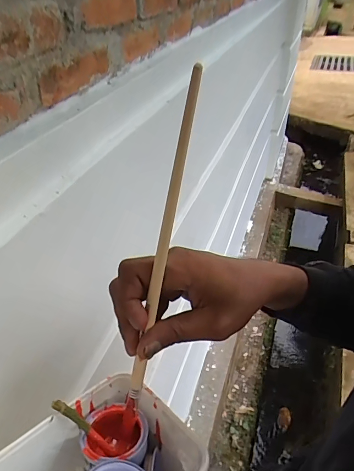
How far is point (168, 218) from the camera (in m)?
0.25
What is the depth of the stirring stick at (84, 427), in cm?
29.5
